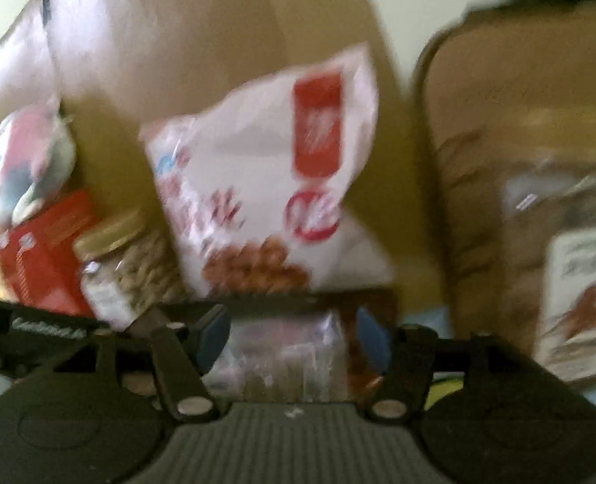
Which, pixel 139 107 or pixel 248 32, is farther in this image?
pixel 139 107

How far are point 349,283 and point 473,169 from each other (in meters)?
0.14

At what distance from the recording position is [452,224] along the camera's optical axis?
0.28m

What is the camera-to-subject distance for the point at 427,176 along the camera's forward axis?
27.1 centimetres

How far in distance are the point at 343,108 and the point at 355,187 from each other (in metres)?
0.07

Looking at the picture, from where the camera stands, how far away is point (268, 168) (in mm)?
259

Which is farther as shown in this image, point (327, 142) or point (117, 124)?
point (117, 124)

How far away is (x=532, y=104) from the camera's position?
0.650ft

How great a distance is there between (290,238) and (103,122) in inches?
11.79

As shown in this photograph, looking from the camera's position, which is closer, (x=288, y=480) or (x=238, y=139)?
(x=288, y=480)

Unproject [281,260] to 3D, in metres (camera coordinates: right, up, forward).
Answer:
(-0.013, -0.014, 0.254)

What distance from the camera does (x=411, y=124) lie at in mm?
257

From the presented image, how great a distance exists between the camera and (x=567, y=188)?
10.7 cm

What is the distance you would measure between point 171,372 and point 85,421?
2.4 centimetres

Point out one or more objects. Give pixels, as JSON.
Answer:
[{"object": "blurred clear wrapper", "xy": [283, 361]}]

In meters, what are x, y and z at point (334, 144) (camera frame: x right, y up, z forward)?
(0.029, 0.077, 0.250)

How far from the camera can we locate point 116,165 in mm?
368

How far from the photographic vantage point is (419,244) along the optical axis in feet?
0.97
